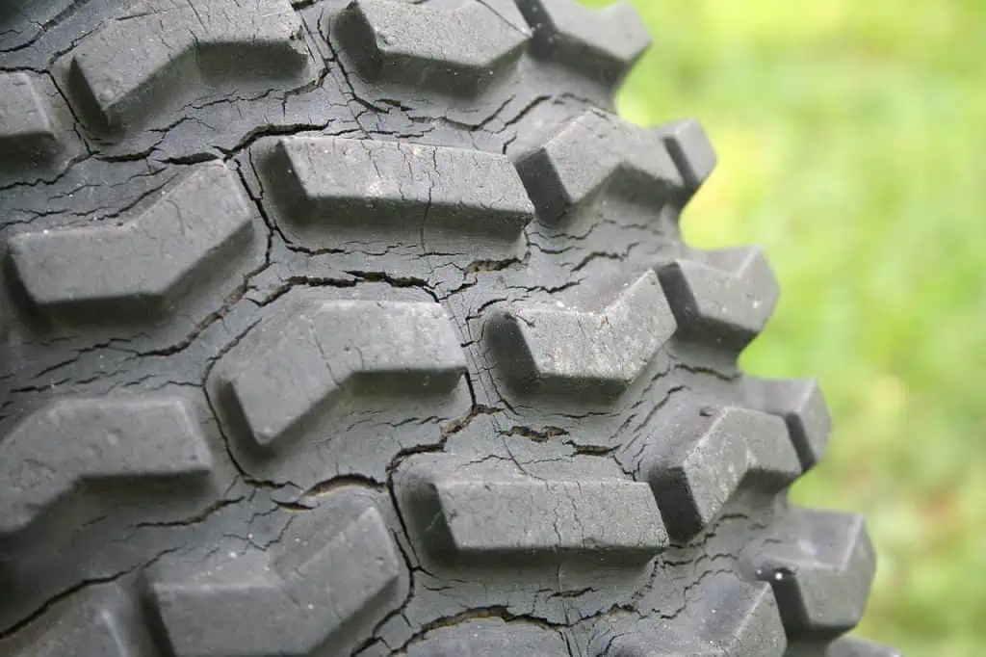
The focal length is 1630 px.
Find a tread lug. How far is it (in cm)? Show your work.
Pixel: (529, 516)
Edges: (404, 500), (664, 532)
Apparent size = sqrt((664 - 404)**2 + (532 - 500)**2) = 262 px
Actual size ~ 4.7 cm
Depth = focal length * actual size / apparent size = 1630 * 4.7 / 262 = 29.2 cm
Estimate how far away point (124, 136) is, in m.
0.29
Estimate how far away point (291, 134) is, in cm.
30.2
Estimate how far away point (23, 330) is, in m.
0.28
